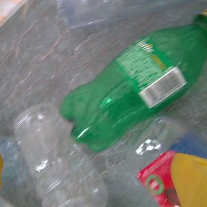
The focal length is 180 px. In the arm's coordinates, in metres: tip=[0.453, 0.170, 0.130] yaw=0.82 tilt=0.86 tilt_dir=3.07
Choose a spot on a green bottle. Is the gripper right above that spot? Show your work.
Green bottle: pixel (136, 90)
Spot straight below the gripper: (132, 150)
Error right in the image ≈ 0.009 m
Error up in the image ≈ 0.044 m
Image right, in the arm's axes = (cos(yaw), sin(yaw)) = (cos(0.82), sin(0.82)) = (0.682, 0.731)
Image up, in the arm's axes = (-sin(yaw), cos(yaw)) = (-0.731, 0.682)
Move = error right * image right + error up * image up = 0.009 * (0.682, 0.731) + 0.044 * (-0.731, 0.682) = (-0.026, 0.037) m
Target = tip + move = (0.453, 0.170) + (-0.026, 0.037) = (0.427, 0.207) m
Distance to move = sqrt((-0.026)^2 + 0.037^2) = 0.045 m
Lined up (within 0.02 m)? 0.045 >= 0.02, so no
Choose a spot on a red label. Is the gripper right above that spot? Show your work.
Red label: pixel (160, 181)
Spot straight below the gripper: (132, 150)
Error right in the image ≈ 0.020 m
Error up in the image ≈ -0.018 m
Image right, in the arm's axes = (cos(yaw), sin(yaw)) = (cos(0.82), sin(0.82)) = (0.682, 0.731)
Image up, in the arm's axes = (-sin(yaw), cos(yaw)) = (-0.731, 0.682)
Move = error right * image right + error up * image up = 0.020 * (0.682, 0.731) + (-0.018) * (-0.731, 0.682) = (0.027, 0.002) m
Target = tip + move = (0.453, 0.170) + (0.027, 0.002) = (0.480, 0.172) m
Distance to move = sqrt(0.027^2 + 0.002^2) = 0.027 m
Lined up (within 0.02 m)? 0.027 >= 0.02, so no
